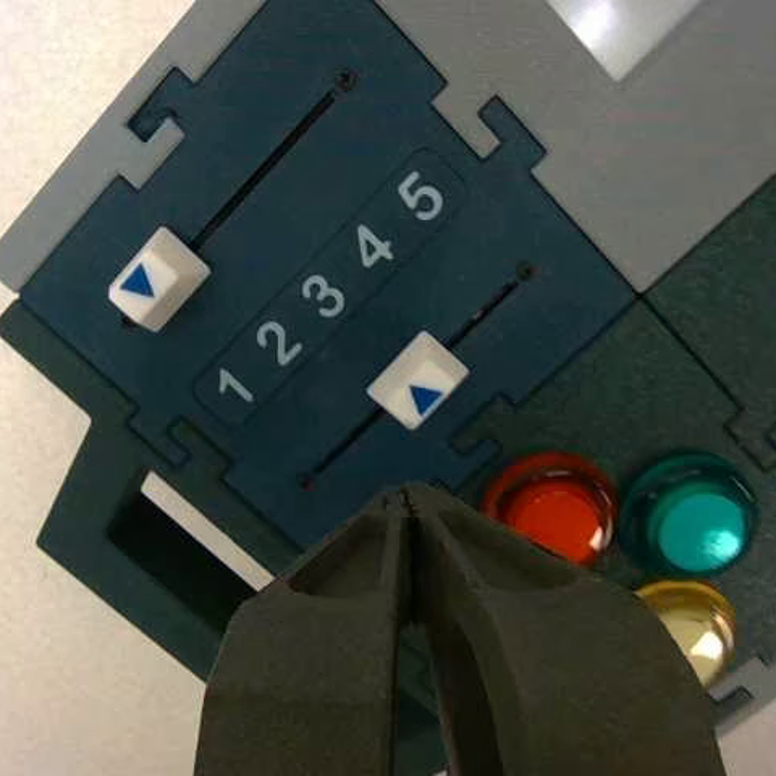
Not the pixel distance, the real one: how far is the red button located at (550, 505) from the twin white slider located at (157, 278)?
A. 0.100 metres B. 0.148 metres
A
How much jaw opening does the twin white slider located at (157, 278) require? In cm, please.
1.9 centimetres.
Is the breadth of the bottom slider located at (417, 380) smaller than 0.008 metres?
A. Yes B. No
B
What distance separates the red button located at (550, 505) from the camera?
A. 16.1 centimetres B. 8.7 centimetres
A
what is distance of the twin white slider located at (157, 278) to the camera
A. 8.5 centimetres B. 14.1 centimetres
B
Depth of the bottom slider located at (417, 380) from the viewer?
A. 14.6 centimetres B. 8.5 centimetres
A
